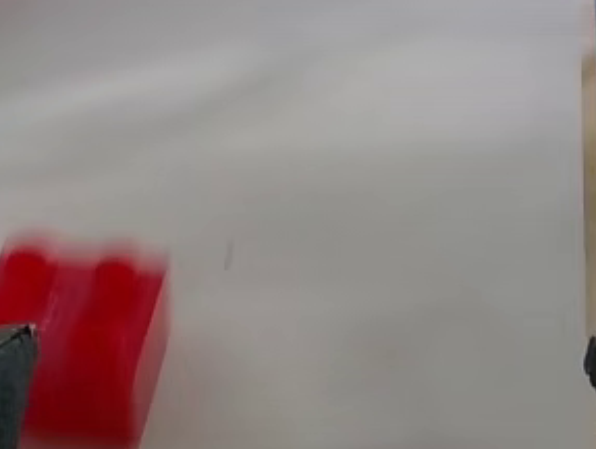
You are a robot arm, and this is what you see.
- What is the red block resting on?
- The red block is on a pale, whitish-grey surface.
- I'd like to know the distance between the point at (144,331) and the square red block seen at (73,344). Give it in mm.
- The point at (144,331) and the square red block seen at (73,344) sit about 13 mm from each other.
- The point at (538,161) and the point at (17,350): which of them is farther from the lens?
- Looking at the point at (538,161) and the point at (17,350), the one further back is the point at (538,161).
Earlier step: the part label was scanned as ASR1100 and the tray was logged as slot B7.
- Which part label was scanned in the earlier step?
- The scanned part label was ASR1100.
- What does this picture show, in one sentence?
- It is a close, blurred view of a red studded block on a whitish surface, with dark gripper tips at the edges.
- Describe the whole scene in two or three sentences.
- A blurry red block with rounded studs on top sits at the lower left on a plain, pale surface. Dark gripper tips show at the left and right edges, and a strip of tan runs along the right side. The rest of the view is mostly empty whitish-grey with soft shading.
